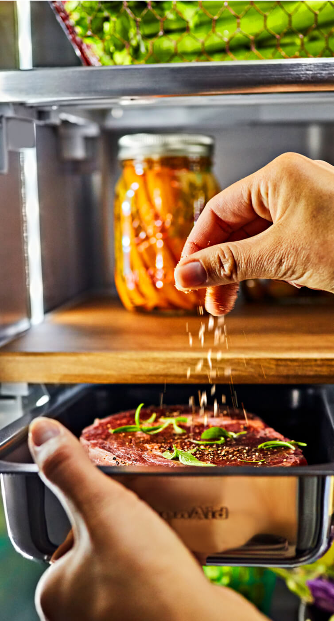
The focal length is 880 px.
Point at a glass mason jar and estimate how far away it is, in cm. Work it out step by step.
Pixel: (159, 215)
Edge pixels: (145, 310), (170, 134)
Size in pixels = √((170 − 145)² + (310 − 134)²) = 178 px
Physical size ≈ 14.1 cm
Depth = focal length × physical size ÷ size in pixels = 880 × 14.1 ÷ 178 = 69.7 cm
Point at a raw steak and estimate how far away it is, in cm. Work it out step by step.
Pixel: (193, 430)
Edge pixels: (80, 437), (301, 452)
Size in pixels = √((301 − 80)² + (452 − 437)²) = 222 px
Physical size ≈ 15.3 cm
Depth = focal length × physical size ÷ size in pixels = 880 × 15.3 ÷ 222 = 60.6 cm
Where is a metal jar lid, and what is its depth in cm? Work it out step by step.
Pixel: (164, 145)
Edge pixels: (119, 146), (212, 145)
Size in pixels = √((212 − 119)² + (146 − 145)²) = 93 px
Physical size ≈ 7.3 cm
Depth = focal length × physical size ÷ size in pixels = 880 × 7.3 ÷ 93 = 69.1 cm
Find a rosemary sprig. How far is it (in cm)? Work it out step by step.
Pixel: (149, 425)
Edge pixels: (110, 430), (187, 421)
Size in pixels = √((187 − 110)² + (430 − 421)²) = 78 px
Physical size ≈ 5.5 cm
Depth = focal length × physical size ÷ size in pixels = 880 × 5.5 ÷ 78 = 62.1 cm
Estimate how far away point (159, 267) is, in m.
0.702
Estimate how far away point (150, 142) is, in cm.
69.2
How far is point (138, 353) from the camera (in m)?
0.610
